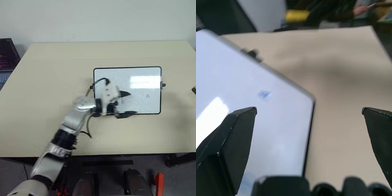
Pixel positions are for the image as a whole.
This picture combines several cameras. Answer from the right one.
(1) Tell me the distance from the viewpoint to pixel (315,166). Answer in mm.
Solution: 186 mm
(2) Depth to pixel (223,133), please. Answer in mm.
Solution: 66 mm
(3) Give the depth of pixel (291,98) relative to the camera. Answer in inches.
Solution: 9.8 in
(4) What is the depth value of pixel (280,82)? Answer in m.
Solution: 0.257 m
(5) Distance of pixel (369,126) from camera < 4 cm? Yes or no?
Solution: No
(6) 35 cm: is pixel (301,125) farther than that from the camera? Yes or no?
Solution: No
